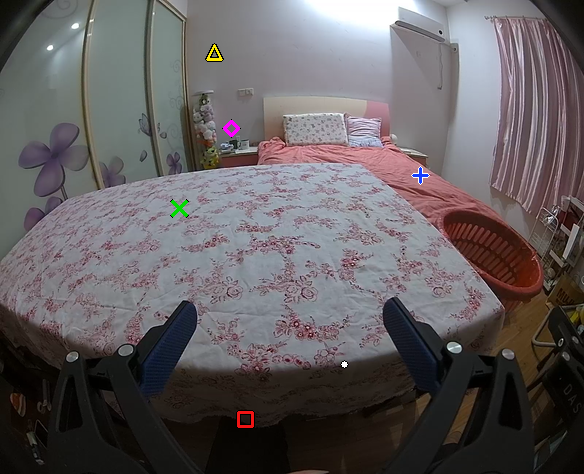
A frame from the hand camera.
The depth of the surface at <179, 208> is 0.401 m.
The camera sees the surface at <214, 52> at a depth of 1.762 m.
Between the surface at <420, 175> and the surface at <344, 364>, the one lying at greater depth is the surface at <420, 175>.
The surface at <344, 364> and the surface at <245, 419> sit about 0.131 m from each other.
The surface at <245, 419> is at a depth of 0.176 m.
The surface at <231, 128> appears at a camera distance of 2.275 m.
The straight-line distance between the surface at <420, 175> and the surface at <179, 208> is 1.621 m.
